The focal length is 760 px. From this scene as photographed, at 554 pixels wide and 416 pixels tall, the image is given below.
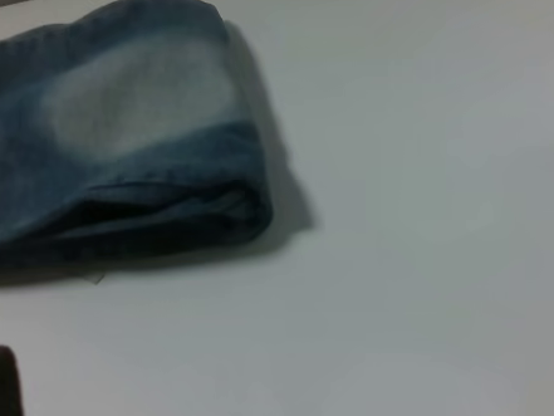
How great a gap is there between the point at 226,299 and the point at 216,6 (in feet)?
0.932

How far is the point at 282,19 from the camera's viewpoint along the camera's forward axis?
60.5 centimetres

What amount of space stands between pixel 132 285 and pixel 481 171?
0.747ft

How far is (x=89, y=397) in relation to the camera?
0.416 m

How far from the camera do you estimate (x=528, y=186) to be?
18.50 inches

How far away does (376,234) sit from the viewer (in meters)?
0.461

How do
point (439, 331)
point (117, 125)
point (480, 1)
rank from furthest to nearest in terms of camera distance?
point (480, 1) > point (117, 125) > point (439, 331)

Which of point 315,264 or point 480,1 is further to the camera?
point 480,1

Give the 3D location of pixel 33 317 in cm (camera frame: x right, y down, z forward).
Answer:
(-14.3, 6.4, 45.4)

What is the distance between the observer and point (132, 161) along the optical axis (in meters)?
0.466

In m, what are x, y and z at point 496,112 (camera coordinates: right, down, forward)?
(0.148, -0.064, 0.513)

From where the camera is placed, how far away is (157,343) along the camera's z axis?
1.415 ft

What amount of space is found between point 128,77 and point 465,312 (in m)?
0.269

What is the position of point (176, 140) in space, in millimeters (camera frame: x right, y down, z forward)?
(-62, -42, 472)

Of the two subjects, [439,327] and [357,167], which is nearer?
[439,327]

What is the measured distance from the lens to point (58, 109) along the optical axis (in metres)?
0.507

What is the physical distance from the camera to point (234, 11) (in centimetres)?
61.9

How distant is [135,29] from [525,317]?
333 mm

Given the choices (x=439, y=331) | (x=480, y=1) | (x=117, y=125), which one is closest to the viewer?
(x=439, y=331)

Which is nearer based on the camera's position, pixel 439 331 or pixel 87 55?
pixel 439 331

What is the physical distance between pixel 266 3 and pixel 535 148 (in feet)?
0.830

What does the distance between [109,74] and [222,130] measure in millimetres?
104

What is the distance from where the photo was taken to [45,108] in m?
0.509
